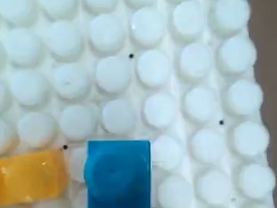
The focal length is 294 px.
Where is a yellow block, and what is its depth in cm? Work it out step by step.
Position in the image: (12, 181)
Endpoints: (5, 157), (13, 205)
Size in pixels = sqrt((13 - 5)**2 + (205 - 157)**2) = 49 px
Real size ~ 3.1 cm
Distance from the camera = focal length * real size / size in pixels = 294 * 3.1 / 49 = 18.6 cm
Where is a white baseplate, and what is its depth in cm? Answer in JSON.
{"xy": [201, 114], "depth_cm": 21.9}
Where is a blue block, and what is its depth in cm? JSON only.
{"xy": [118, 206], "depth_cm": 12.7}
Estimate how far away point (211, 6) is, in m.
0.222
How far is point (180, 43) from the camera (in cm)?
22.3
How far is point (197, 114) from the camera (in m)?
0.219
